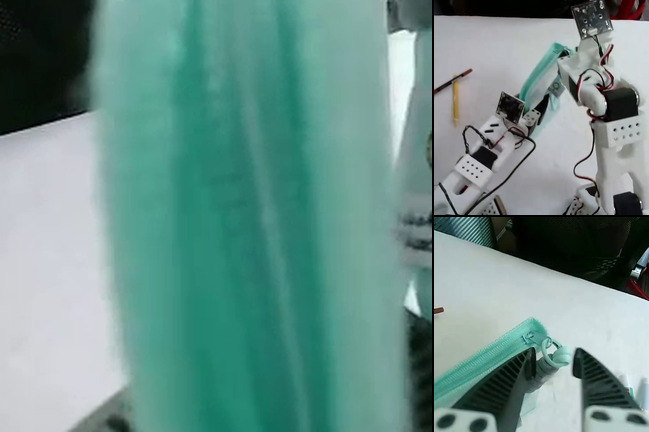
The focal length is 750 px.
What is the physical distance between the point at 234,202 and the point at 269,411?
33mm

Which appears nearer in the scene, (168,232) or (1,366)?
(168,232)

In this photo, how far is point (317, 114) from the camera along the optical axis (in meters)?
0.115

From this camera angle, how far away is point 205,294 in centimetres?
11.8

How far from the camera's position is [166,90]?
0.385 ft

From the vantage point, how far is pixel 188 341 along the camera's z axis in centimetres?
11.7

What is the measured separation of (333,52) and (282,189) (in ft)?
0.075

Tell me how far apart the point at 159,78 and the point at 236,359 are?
0.045 metres

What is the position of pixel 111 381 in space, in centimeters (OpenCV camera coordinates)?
(-3.8, 6.2, 28.8)

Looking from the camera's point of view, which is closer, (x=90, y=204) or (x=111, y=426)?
(x=111, y=426)

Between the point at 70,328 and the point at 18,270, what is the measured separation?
0.046 metres

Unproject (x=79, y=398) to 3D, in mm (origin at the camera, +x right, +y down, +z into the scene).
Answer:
(-49, 66, 284)

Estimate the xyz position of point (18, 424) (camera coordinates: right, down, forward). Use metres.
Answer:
(-0.069, 0.074, 0.279)

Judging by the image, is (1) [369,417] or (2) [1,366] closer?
(1) [369,417]

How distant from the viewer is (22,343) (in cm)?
30.8

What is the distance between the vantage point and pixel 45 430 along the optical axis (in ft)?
0.904

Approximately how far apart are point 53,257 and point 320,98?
0.249 metres

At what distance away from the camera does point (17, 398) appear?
0.944 feet

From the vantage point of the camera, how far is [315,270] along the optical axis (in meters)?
0.115

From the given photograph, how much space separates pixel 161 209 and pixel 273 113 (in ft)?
0.075

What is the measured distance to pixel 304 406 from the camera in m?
0.115
